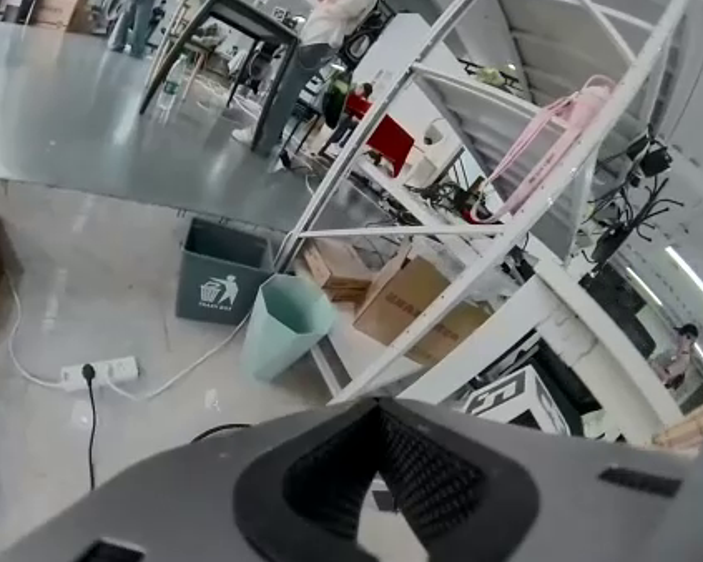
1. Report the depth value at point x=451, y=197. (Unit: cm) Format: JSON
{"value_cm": 98.2}
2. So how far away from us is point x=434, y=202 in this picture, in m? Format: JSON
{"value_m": 0.937}
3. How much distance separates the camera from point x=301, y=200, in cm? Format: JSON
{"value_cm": 125.2}
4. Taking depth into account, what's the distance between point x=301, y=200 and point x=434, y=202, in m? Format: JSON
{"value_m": 0.673}
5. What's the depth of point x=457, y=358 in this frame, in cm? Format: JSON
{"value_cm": 34.9}
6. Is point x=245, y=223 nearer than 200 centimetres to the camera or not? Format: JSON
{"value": true}
